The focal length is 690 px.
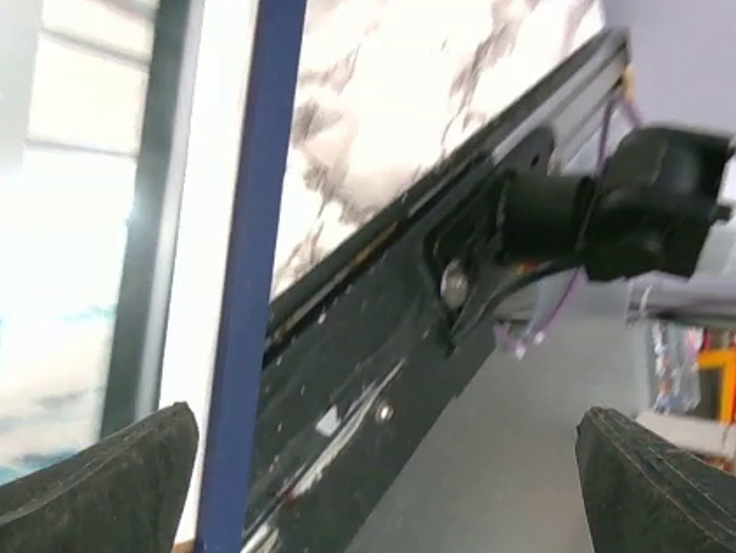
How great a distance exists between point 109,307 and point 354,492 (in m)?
0.183

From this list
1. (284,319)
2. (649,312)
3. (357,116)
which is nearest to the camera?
(284,319)

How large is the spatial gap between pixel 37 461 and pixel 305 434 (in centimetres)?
14.2

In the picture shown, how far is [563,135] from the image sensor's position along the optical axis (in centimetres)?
58.3

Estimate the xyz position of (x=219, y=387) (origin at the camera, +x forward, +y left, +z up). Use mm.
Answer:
(277, 59, -45)

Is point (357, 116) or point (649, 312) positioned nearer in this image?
point (357, 116)

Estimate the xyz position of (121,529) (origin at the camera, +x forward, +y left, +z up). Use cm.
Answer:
(11.0, 4.0, -4.1)

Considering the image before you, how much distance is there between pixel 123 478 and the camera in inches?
4.38

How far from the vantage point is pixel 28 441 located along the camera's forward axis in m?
0.220

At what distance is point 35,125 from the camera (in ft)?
0.748

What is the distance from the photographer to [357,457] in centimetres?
37.0

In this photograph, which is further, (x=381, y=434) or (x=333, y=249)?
(x=381, y=434)

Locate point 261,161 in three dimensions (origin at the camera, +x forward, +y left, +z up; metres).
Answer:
(0.292, 0.044, 0.047)

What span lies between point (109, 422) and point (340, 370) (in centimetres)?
14.0

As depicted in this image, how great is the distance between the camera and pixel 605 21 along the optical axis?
0.658m

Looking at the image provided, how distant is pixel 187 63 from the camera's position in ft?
0.868

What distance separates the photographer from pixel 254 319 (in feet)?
0.954

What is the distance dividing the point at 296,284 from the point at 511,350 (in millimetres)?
245

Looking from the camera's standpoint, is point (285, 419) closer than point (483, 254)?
Yes

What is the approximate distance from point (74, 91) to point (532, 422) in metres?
0.444

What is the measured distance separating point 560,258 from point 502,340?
8.8 cm

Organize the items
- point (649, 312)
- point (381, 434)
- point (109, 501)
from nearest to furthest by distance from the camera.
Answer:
point (109, 501)
point (381, 434)
point (649, 312)

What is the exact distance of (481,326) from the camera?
1.563 ft
